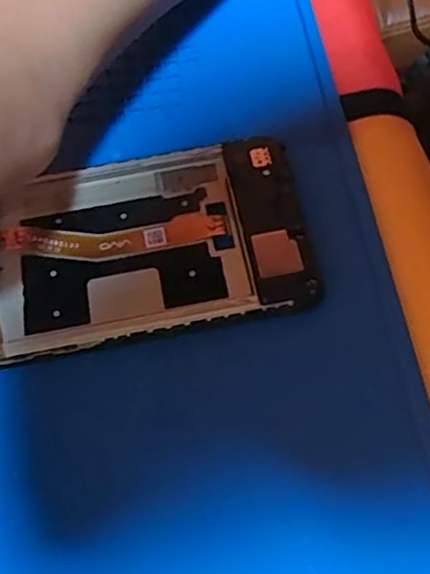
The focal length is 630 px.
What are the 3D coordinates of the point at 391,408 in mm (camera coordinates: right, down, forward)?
(53, 36, 188)

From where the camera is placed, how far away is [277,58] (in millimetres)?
262

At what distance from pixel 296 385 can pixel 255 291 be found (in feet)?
0.107

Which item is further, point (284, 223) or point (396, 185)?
point (396, 185)

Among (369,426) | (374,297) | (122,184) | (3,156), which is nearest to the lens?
(3,156)

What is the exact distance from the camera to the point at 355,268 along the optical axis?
21.0 centimetres

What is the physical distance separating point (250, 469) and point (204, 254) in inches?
2.87

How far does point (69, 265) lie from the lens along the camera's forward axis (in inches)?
8.48

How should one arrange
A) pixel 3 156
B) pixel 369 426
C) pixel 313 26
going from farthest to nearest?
1. pixel 313 26
2. pixel 369 426
3. pixel 3 156

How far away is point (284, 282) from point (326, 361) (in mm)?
28

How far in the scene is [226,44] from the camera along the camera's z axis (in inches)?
10.67

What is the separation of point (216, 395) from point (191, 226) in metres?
0.062

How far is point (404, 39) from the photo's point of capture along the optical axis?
742mm

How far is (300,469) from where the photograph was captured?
180 millimetres

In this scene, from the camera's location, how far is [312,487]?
178 millimetres

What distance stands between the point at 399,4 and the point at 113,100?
663 millimetres

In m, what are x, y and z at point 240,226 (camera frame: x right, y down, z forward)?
(0.009, -0.020, 0.214)

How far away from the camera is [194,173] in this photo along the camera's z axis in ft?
0.762

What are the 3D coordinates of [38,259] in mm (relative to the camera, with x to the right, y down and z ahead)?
(-61, -9, 217)

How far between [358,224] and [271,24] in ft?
0.359

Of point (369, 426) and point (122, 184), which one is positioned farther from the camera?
point (122, 184)

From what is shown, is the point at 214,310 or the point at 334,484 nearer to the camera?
the point at 334,484

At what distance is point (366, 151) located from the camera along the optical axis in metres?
0.240
